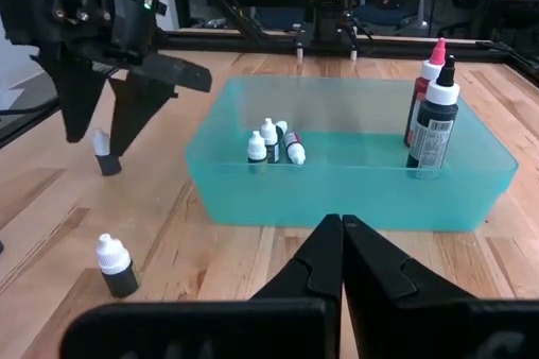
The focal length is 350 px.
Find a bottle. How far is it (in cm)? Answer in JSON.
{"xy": [438, 54], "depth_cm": 34.6}
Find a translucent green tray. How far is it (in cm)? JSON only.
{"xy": [346, 113], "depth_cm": 41.0}
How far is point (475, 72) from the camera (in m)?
0.637
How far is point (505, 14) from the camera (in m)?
2.639
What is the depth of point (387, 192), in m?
0.262
